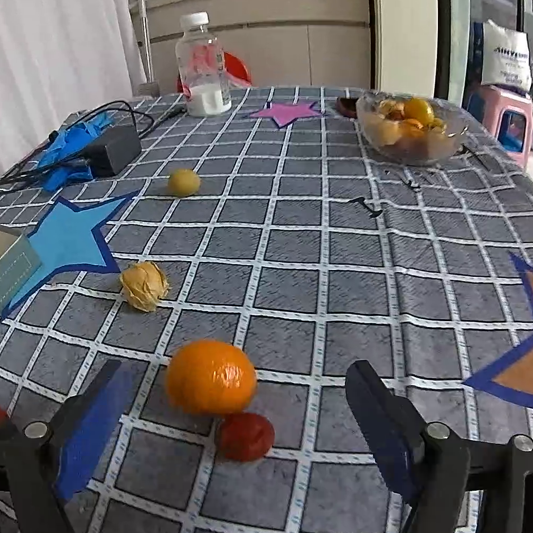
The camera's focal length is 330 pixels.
Ignore everything else; how wide is the husked fruit at pixel 143,286 (mm)?
Answer:
29mm
If I'm looking through this camera, how far away is the yellow lime-like fruit at pixel 183,181 (mm)?
Answer:
270mm
Kindly provide the distance between the red cherry tomato at pixel 244,436 and the large round orange mandarin at pixel 210,377. (Unit: mm)
Answer:
28mm
